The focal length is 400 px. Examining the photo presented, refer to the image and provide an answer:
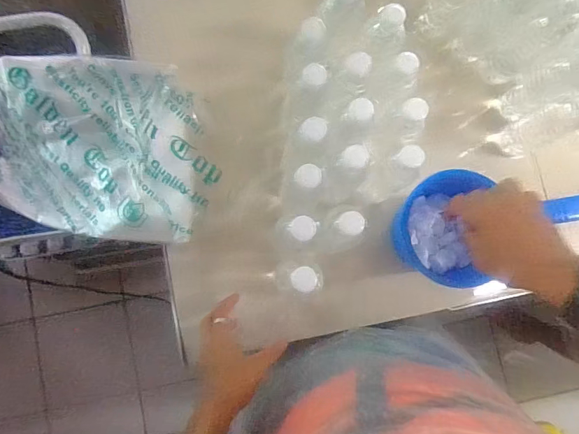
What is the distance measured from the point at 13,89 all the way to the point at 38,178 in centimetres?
13.7

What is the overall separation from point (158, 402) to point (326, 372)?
1.004m

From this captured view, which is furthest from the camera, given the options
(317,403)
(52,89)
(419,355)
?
(52,89)

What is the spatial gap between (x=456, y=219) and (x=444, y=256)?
0.338 ft

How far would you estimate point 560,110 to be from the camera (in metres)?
0.550

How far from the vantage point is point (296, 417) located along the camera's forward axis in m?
0.424

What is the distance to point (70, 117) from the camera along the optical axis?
1.886 ft

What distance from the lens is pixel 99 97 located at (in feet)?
1.850

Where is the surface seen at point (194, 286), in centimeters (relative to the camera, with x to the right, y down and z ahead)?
(-13.9, 10.2, 57.8)

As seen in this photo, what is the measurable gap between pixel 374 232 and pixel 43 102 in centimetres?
52.0

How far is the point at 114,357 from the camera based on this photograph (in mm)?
1142

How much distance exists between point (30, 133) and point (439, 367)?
2.104ft

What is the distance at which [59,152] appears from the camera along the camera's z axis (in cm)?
57.7

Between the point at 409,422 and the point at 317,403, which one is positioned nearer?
the point at 409,422

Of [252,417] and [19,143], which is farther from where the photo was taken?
[19,143]

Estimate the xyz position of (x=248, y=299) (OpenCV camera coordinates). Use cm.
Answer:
(-5.8, 11.7, 56.7)

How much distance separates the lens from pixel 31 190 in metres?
0.648

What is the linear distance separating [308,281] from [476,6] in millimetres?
489

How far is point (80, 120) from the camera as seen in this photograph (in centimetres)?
57.9

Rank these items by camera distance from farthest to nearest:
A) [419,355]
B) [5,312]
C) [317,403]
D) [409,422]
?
[5,312]
[419,355]
[317,403]
[409,422]

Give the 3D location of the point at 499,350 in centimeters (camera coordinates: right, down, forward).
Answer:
(70.0, 44.7, 136.6)

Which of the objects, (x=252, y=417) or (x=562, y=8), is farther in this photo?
(x=562, y=8)

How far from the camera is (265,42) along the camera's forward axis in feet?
2.169
